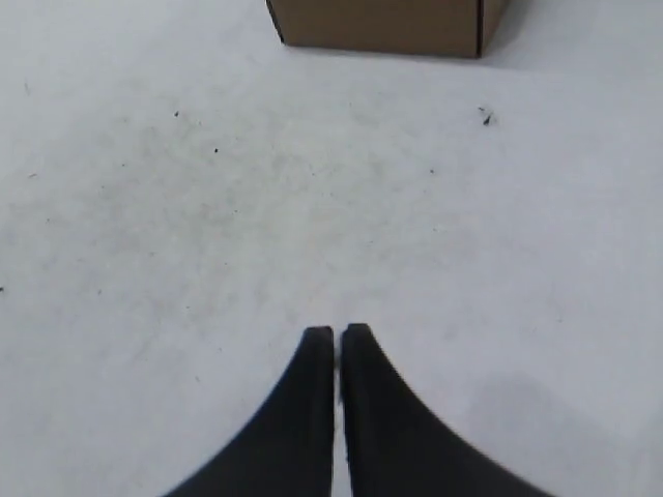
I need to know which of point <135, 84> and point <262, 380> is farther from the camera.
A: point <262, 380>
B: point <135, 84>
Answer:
B
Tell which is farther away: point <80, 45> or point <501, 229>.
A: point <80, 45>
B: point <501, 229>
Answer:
A
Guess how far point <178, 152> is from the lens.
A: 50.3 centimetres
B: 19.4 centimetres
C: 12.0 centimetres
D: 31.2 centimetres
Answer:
D
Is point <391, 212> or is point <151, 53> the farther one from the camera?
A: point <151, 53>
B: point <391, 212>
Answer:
A
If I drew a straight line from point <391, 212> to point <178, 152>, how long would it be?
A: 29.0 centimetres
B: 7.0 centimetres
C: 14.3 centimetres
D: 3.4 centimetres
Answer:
C
